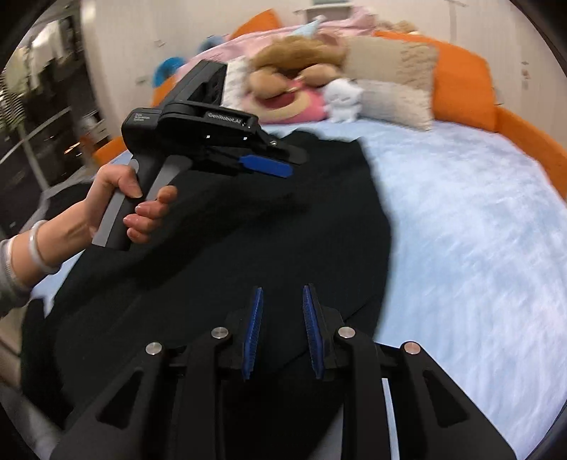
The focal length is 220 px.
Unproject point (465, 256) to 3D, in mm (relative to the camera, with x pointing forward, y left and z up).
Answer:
(189, -211, -26)

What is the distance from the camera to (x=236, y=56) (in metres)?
0.79

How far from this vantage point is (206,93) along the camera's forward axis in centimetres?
19.1

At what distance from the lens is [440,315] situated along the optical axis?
154 millimetres

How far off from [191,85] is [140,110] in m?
0.06

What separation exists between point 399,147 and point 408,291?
0.42 m

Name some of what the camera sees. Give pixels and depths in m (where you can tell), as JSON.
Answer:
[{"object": "light blue sheet", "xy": [460, 230], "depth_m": 0.217}, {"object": "large black garment", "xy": [230, 230]}]

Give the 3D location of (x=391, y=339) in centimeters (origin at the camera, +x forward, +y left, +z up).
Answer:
(15.2, -9.0, -8.8)

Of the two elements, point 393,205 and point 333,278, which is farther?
point 393,205

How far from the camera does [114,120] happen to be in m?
1.12

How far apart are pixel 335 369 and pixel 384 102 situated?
78.4 cm

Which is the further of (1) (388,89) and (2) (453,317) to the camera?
(1) (388,89)

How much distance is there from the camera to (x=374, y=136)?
1.766 ft

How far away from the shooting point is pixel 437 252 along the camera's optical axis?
8.05 inches

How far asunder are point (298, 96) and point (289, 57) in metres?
0.16

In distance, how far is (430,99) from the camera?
0.55m

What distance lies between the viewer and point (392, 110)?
587 mm

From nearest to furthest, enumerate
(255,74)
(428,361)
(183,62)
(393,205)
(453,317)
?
(428,361), (453,317), (393,205), (255,74), (183,62)
